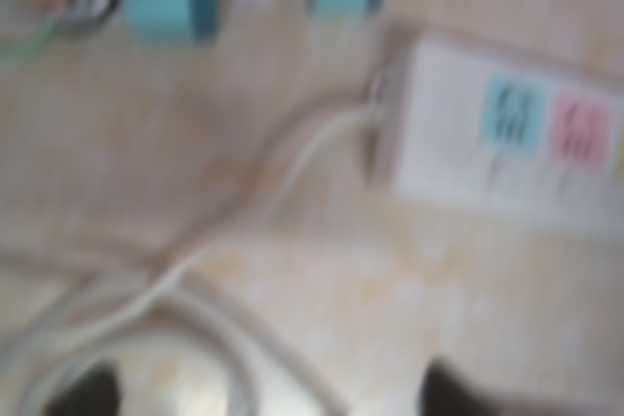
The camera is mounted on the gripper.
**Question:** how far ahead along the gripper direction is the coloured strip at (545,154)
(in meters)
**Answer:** 0.101 metres.

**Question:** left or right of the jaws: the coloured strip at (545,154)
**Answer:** Right.

